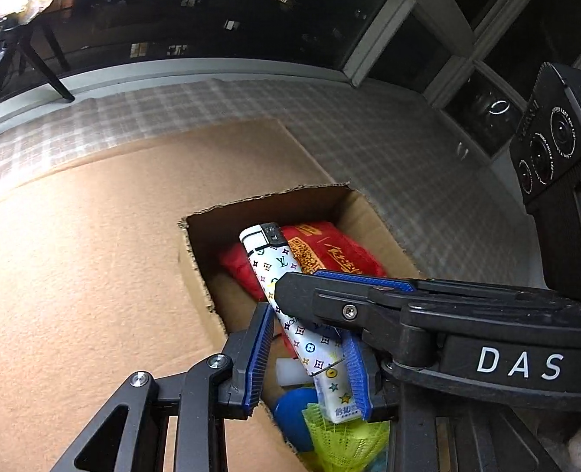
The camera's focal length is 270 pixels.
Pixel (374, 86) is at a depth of 76.2 cm.
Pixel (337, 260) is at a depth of 19.5 cm.
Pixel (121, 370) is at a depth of 14.0 cm.
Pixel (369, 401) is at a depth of 6.4 cm.
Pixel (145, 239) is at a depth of 20.4 cm.
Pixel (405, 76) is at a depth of 85.3 cm.
